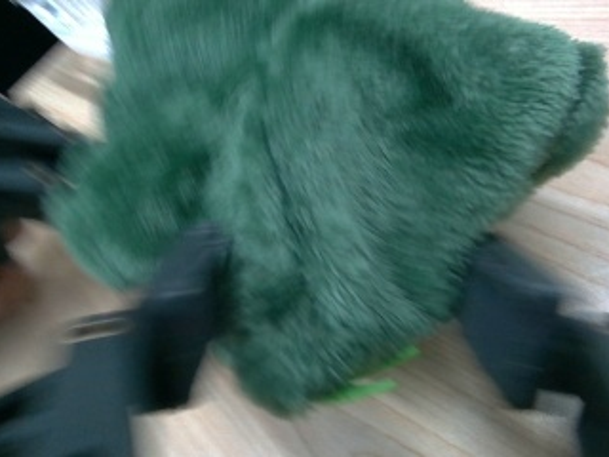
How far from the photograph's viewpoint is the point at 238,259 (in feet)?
0.30

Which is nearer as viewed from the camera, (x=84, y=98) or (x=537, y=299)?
(x=537, y=299)

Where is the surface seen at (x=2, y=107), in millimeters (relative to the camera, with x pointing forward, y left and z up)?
(150, 112, 45)

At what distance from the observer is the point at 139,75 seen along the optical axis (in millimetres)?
125

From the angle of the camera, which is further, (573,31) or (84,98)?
(84,98)

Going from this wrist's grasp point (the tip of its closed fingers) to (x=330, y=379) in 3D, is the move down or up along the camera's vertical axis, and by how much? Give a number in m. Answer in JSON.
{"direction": "down", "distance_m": 0.023}

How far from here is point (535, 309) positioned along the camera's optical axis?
68 millimetres

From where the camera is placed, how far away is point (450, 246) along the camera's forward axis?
84mm

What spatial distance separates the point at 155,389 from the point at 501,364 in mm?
64

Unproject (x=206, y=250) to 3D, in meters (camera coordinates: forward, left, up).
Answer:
(0.086, 0.021, -0.005)

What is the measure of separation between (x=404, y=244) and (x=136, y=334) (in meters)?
0.05

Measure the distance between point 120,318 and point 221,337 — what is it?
0.03 meters

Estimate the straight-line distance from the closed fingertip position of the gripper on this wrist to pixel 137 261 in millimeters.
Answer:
55

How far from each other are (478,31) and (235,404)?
12.5 cm

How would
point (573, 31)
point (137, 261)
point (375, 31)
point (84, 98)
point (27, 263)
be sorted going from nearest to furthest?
point (375, 31)
point (137, 261)
point (573, 31)
point (27, 263)
point (84, 98)

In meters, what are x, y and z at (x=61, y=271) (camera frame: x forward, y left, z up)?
(0.224, 0.133, -0.024)

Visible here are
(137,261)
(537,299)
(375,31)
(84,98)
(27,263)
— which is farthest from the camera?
(84,98)

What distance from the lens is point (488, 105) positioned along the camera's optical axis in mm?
79

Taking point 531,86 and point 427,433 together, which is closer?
point 531,86

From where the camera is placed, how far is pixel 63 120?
0.34 m

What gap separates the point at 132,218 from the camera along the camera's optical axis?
0.12 meters

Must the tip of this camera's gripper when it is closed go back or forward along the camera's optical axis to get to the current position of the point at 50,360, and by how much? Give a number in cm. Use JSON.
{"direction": "forward", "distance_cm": 7.6}

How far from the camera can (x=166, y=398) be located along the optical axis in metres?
0.07

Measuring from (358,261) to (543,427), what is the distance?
4.9 cm

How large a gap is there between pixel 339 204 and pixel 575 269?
2.85 inches

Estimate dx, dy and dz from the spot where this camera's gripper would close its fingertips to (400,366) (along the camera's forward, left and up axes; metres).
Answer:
(0.007, -0.020, -0.031)

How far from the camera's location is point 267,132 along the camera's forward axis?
0.10 meters
